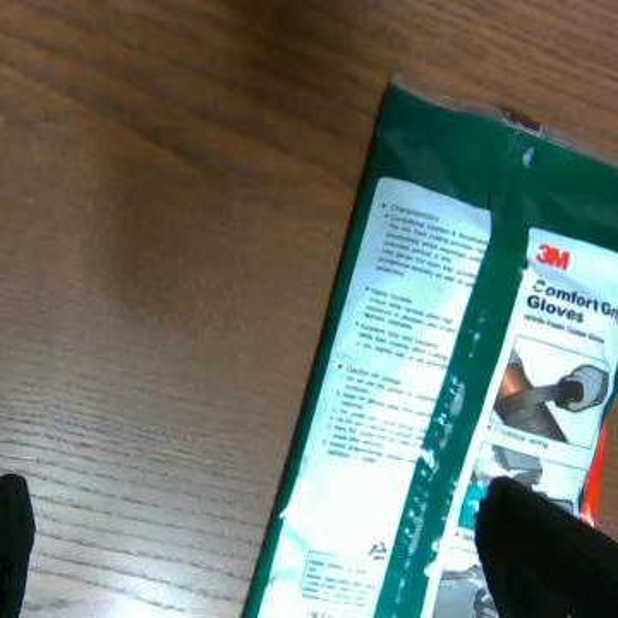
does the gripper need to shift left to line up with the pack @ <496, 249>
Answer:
No.
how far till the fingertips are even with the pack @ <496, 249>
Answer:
About 15.0cm.
